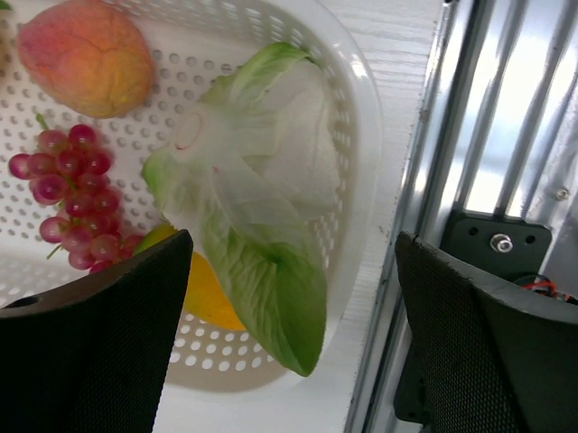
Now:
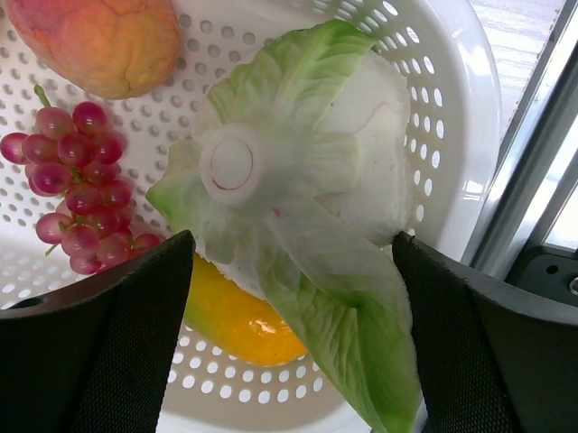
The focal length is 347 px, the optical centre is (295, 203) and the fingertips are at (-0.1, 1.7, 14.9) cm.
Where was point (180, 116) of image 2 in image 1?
[157, 132]
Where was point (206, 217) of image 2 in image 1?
[174, 183]
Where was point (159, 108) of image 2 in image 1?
[140, 126]
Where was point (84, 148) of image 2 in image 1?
[78, 161]
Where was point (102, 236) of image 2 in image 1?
[95, 235]
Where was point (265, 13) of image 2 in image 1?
[220, 44]
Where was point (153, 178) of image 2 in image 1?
[137, 186]
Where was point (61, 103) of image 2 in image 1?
[59, 127]
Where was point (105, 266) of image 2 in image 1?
[98, 262]
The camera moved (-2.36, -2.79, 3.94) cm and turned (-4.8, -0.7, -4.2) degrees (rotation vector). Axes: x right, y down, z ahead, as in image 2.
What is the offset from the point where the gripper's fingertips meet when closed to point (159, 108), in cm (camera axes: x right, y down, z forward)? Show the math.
Same point in image 1: (140, 126)
Lens distortion: small
With the camera's turn undone = (140, 126) rotated by (4.8, 0.7, 4.2) degrees = (149, 84)
Parallax in y = 84 - 108 = -24 px
Pixels from centre = 84 - 203 = -119 px
Depth = (focal length × move down - pixels from centre × move ahead) / parallax = (347 × (-2.79) - (-119) × 3.94) / (-24) = (-968.13 - (-468.86)) / (-24) = -499.27 / (-24) = 20.8 cm
Right of the camera = (x - centre x) × depth / focal length = (159 - 295) × 20.8 / 347 = -8.2 cm
Down from the camera = (y - centre y) × depth / focal length = (108 - 203) × 20.8 / 347 = -5.7 cm
From the fingertips = (right, down, depth) - fingertips = (-8.2, -5.7, 20.8) - (-0.1, 1.7, 14.9) = (-8.1, -7.4, 5.9) cm
If I closed now, would that point be between the fingertips? no
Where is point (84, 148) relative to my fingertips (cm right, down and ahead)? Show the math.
Same point in image 1: (78, 161)
Lens distortion: small
With the camera's turn undone = (78, 161) rotated by (4.8, 0.7, 4.2) degrees = (85, 116)
Parallax in y = 116 - 148 = -32 px
Pixels from centre = 116 - 203 = -87 px
Depth = (focal length × move down - pixels from centre × move ahead) / parallax = (347 × (-2.79) - (-87) × 3.94) / (-32) = (-968.13 - (-342.78)) / (-32) = -625.35 / (-32) = 19.5 cm
Right of the camera = (x - centre x) × depth / focal length = (84 - 295) × 19.5 / 347 = -11.9 cm
Down from the camera = (y - centre y) × depth / focal length = (148 - 203) × 19.5 / 347 = -3.1 cm
From the fingertips = (right, down, depth) - fingertips = (-11.9, -3.1, 19.5) - (-0.1, 1.7, 14.9) = (-11.8, -4.8, 4.6) cm
If I closed now, would that point be between the fingertips? no
